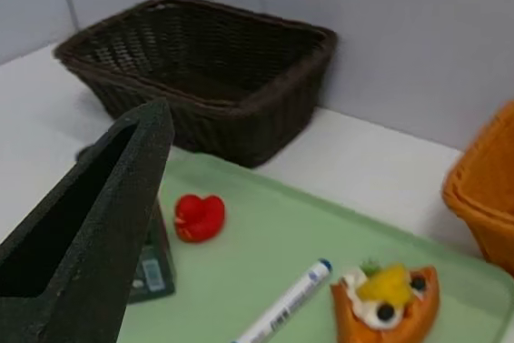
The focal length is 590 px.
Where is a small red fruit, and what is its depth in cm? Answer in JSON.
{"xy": [200, 216], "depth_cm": 52.6}
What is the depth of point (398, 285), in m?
0.414
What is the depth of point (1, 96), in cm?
76.9
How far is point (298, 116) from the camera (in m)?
0.653
